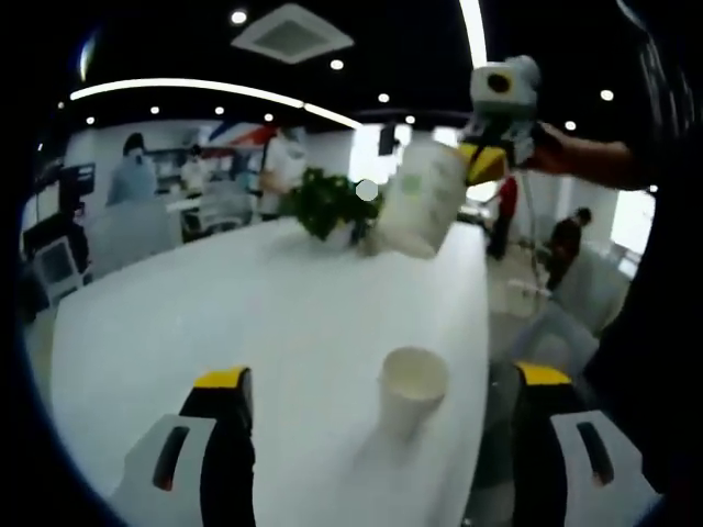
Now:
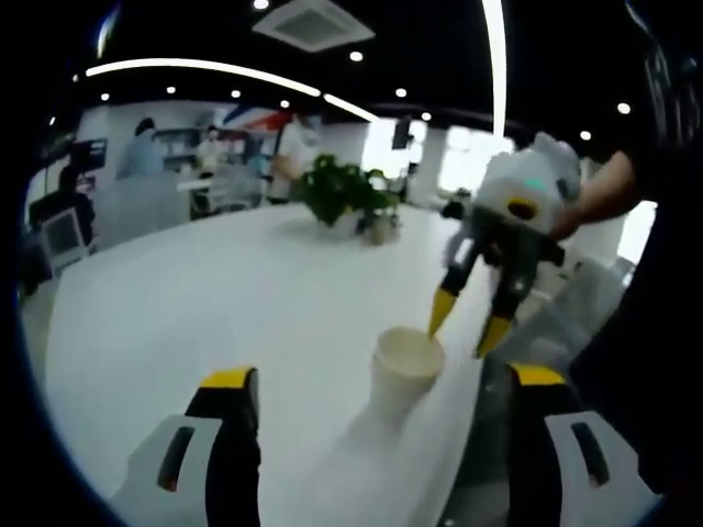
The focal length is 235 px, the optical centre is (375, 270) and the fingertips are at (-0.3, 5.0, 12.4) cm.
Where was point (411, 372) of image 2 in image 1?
[418, 396]
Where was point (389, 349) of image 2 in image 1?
[395, 373]
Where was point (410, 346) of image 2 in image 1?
[415, 366]
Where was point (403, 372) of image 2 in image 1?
[411, 396]
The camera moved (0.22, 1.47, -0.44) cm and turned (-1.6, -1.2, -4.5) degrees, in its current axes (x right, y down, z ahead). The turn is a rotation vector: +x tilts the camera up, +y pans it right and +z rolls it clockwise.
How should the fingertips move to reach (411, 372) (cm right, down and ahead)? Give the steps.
Same point in image 1: (418, 396)
Lens distortion: too large to triangulate
Depth by eye: about 20.4 cm
Right of the camera: about 3.4 cm
Down from the camera: about 9.7 cm
From the fingertips = (right, down, depth) - fingertips = (3.4, 9.7, 20.4) - (-0.3, 5.0, 12.4) = (3.7, 4.7, 8.0) cm
Between the fingers? no
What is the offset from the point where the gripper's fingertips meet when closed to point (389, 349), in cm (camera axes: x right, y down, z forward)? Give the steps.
Same point in image 1: (395, 373)
Lens distortion: too large to triangulate
Depth by eye: about 22.8 cm
Right of the camera: about 1.4 cm
Down from the camera: about 8.1 cm
From the fingertips = (right, down, depth) - fingertips = (1.4, 8.1, 22.8) - (-0.3, 5.0, 12.4) = (1.7, 3.1, 10.4) cm
Between the fingers? no
